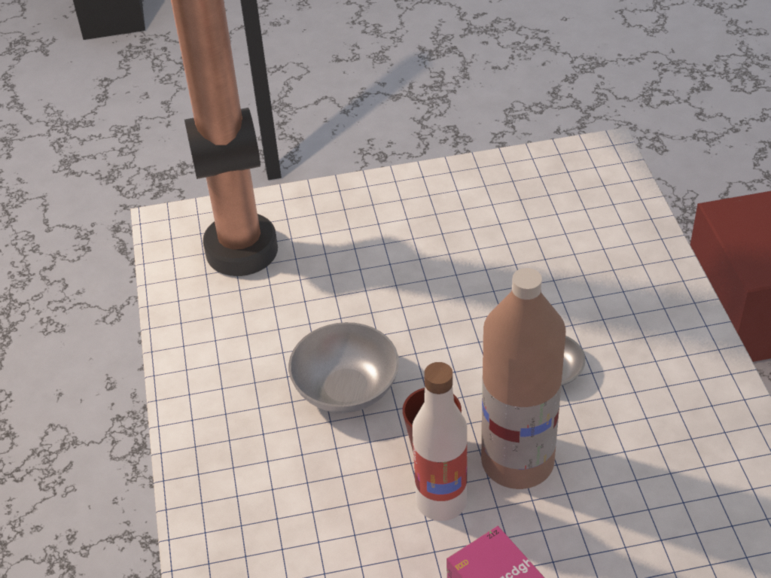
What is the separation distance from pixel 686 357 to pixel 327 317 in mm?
472

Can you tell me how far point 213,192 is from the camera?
1.659 m

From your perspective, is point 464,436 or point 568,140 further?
point 568,140

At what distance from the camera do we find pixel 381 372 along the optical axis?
1.589 meters

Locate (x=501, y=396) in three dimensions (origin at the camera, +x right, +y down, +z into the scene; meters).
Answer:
(0.127, 0.118, 1.360)

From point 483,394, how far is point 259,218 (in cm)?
51.2

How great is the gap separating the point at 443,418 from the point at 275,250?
513 mm

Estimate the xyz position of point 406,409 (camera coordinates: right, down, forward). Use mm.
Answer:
(25, 141, 1471)

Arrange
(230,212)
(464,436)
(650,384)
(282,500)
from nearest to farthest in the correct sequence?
(464,436) < (282,500) < (650,384) < (230,212)

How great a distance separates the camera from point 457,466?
1380 mm

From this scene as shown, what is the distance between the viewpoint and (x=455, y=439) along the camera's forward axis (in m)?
1.348

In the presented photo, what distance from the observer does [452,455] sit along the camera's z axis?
136.0cm

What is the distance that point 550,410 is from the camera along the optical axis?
4.535 ft

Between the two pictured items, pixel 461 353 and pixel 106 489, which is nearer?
pixel 461 353

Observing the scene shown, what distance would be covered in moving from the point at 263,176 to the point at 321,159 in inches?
6.33

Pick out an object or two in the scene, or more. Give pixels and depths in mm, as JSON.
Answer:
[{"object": "bottle", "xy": [440, 448], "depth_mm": 1346}]

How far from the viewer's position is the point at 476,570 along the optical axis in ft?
3.946

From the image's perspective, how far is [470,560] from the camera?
1210 millimetres
